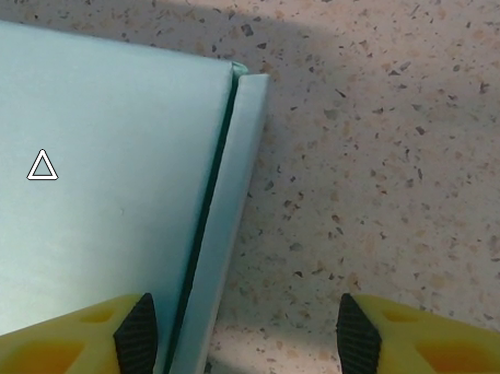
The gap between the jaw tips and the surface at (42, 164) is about 2.5 inches.
